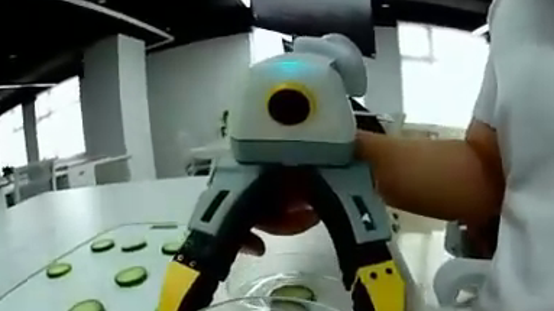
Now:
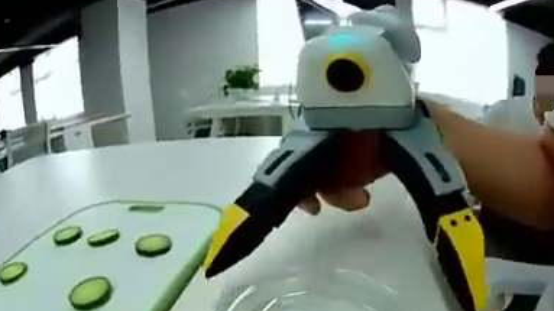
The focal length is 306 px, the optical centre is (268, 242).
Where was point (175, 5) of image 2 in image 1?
[173, 46]
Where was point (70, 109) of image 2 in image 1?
[72, 149]
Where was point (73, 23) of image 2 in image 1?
[74, 64]
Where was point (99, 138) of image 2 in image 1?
[101, 176]
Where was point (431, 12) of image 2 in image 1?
[417, 42]
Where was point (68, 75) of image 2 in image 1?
[70, 115]
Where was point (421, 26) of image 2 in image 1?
[407, 57]
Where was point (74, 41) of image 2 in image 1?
[75, 80]
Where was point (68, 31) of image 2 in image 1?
[70, 70]
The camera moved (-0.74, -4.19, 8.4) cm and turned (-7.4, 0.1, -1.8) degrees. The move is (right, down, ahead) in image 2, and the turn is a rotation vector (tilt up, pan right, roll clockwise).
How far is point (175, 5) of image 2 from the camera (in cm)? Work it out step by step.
Match in image 1: (173, 46)
Lens distortion: too large to triangulate
Estimated depth ≈ 364.6 cm
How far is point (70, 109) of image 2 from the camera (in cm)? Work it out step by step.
Match in image 1: (72, 149)
Lens distortion: too large to triangulate
Estimated depth ≈ 415.5 cm
